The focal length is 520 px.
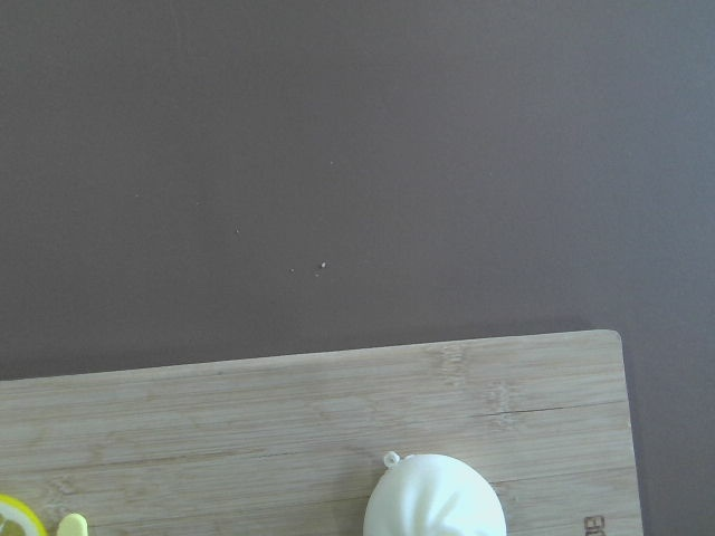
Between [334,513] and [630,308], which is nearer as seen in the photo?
[334,513]

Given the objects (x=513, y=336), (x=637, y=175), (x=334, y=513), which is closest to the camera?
(x=334, y=513)

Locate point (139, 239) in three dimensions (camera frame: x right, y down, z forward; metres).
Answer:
(-0.105, -0.015, 0.250)

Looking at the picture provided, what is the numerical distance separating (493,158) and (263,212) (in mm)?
122

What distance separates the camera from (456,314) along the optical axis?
0.858ft

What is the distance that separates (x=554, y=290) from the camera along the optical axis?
0.27 meters

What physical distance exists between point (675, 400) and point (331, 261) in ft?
0.63

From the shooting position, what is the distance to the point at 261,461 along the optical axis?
231 mm

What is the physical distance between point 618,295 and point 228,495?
21.5cm

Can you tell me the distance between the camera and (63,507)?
220 millimetres

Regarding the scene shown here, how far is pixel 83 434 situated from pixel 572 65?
302mm

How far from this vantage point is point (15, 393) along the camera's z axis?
0.22 meters

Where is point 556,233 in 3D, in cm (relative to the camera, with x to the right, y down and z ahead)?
(10.3, -1.9, 27.0)

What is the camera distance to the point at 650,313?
10.68 inches

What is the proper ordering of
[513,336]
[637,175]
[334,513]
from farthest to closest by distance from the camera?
[637,175]
[513,336]
[334,513]

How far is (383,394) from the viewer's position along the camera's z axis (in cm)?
23.9

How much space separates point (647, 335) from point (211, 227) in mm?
229

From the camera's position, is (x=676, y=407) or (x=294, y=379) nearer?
(x=294, y=379)

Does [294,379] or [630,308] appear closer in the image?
[294,379]

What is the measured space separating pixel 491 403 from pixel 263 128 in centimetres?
17.4

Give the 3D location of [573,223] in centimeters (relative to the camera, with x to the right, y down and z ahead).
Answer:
(11.3, -2.5, 27.2)

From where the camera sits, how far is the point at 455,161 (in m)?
0.27

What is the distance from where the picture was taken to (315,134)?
0.26 m
